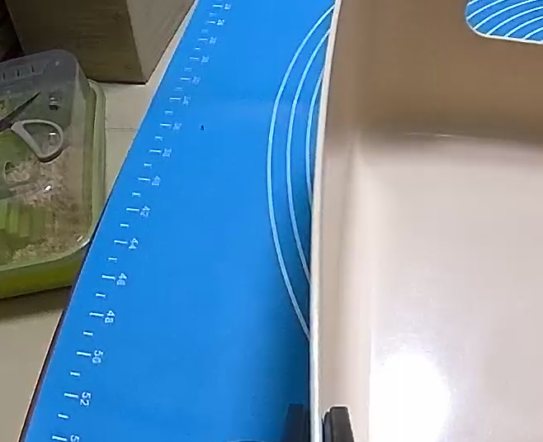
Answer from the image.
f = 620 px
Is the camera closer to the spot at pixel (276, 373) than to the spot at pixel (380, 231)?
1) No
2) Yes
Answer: 2)
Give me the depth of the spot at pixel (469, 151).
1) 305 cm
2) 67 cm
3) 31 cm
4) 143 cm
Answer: 3)
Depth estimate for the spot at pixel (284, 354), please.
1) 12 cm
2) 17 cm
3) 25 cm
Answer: 3)
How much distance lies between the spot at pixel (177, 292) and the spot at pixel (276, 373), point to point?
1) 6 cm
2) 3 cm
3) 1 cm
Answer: 1)
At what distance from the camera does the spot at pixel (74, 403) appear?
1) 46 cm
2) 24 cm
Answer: 2)
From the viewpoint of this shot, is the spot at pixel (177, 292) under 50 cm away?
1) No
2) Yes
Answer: 2)
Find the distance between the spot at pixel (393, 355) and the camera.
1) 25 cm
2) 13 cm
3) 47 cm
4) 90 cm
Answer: 1)
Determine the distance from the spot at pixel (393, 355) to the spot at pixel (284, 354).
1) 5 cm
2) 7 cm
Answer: 1)
